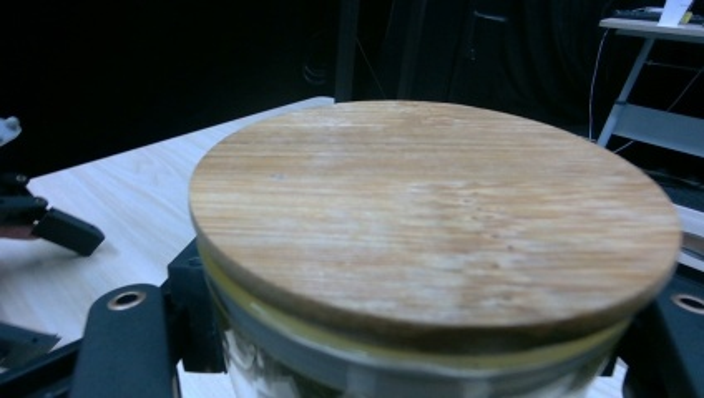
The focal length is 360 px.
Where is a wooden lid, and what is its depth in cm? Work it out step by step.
Location: (434, 226)
Edges: (193, 213), (680, 240)
Apparent size = sqrt((680 - 193)**2 + (240 - 213)**2) = 488 px
Physical size ~ 8.5 cm
Distance = focal length * physical size / apparent size = 360 * 8.5 / 488 = 6.3 cm
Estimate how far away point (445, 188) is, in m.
0.074
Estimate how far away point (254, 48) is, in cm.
141.9
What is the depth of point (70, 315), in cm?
23.1
